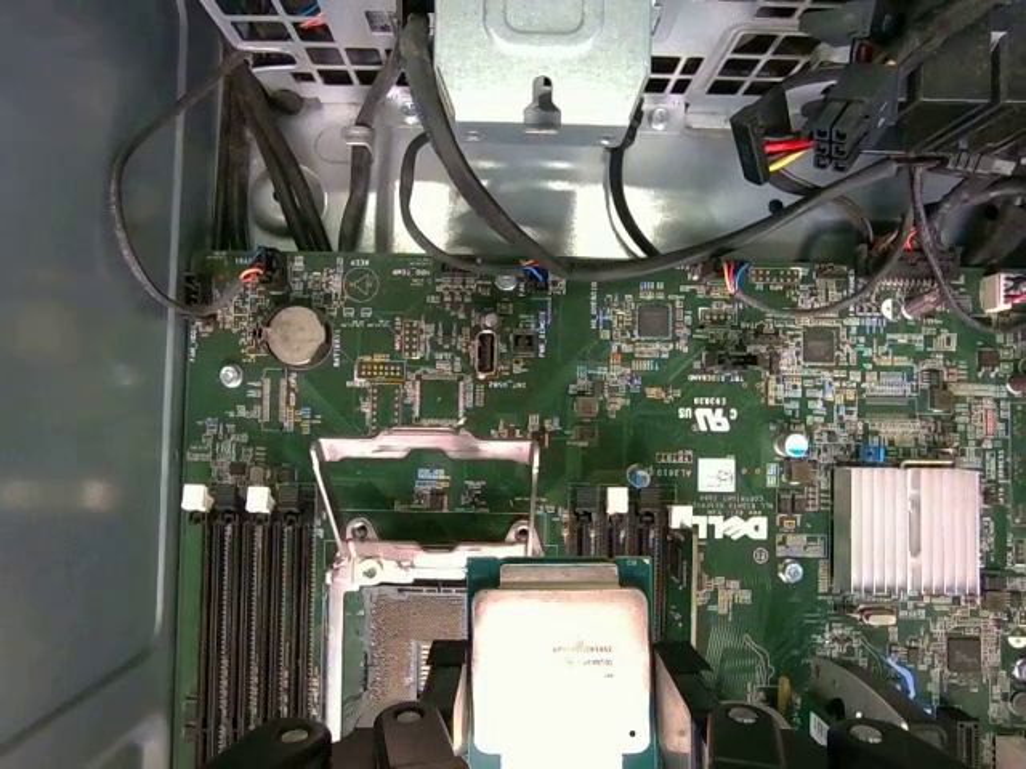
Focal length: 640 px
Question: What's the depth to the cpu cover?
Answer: Approx. 0.217 meters.

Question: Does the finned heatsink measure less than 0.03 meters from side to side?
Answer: No.

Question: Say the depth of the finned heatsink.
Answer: Approx. 0.209 meters.

